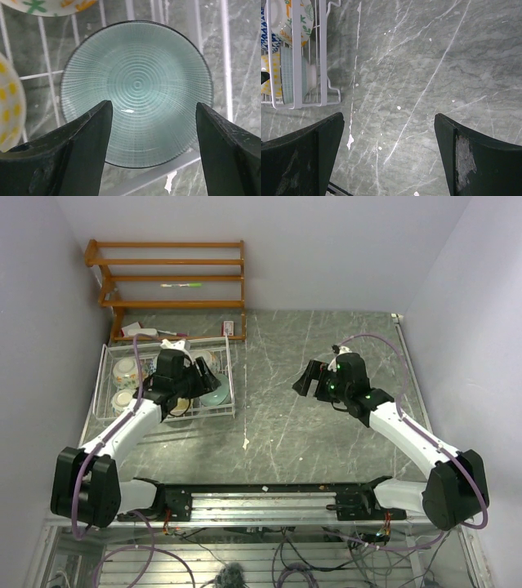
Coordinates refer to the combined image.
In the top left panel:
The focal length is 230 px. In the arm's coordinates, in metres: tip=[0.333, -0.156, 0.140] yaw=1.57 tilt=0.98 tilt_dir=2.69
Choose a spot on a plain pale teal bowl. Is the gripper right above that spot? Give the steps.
Plain pale teal bowl: at (137, 85)
Where the gripper would land: (118, 98)
Offset right in the image ≈ 0.015 m
Offset up in the image ≈ 0.011 m
Image right, in the arm's axes = (cos(yaw), sin(yaw)) = (cos(1.57), sin(1.57)) = (0.001, 1.000)
Image up, in the arm's axes = (-sin(yaw), cos(yaw)) = (-1.000, 0.001)
Move = offset right × image right + offset up × image up = 0.015 × (0.001, 1.000) + 0.011 × (-1.000, 0.001) = (-0.011, 0.015) m
Target = tip + move = (0.333, -0.156) + (-0.011, 0.015) = (0.322, -0.141) m
Distance to move = √((-0.011)² + 0.015²) = 0.019 m
Lined up (within 0.02 m)? 0.019 < 0.02, so yes
